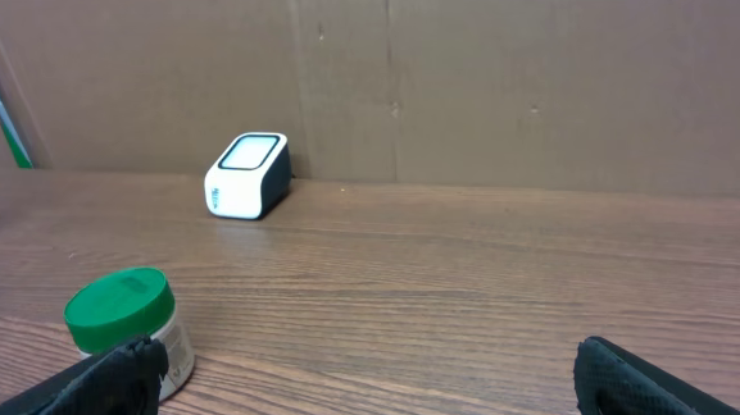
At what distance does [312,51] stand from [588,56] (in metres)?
0.371

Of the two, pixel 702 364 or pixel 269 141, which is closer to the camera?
pixel 702 364

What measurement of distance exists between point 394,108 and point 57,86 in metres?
0.654

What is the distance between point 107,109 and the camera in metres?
0.771

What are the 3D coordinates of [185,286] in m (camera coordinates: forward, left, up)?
(0.445, 0.197, -0.084)

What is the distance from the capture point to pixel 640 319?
349mm

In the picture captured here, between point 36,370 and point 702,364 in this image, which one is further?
point 36,370

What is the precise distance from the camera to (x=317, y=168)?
2.260 ft

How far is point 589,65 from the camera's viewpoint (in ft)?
1.679

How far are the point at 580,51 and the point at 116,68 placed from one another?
0.738 metres

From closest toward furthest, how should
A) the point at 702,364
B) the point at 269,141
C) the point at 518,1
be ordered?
the point at 702,364
the point at 518,1
the point at 269,141

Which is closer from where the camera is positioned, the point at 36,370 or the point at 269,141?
the point at 36,370

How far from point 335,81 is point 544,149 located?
315 mm

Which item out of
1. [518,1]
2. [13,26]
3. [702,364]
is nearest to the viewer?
[702,364]

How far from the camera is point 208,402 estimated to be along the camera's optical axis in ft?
1.014

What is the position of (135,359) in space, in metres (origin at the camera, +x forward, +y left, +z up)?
(0.083, 0.046, -0.030)

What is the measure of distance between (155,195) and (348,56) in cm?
38.9

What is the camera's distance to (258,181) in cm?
55.1

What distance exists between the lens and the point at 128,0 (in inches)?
25.99

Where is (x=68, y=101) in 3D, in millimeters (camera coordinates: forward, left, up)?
(792, 573, 201)

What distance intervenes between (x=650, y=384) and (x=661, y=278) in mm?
402

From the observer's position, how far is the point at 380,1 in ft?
1.800

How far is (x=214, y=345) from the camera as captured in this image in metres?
0.362
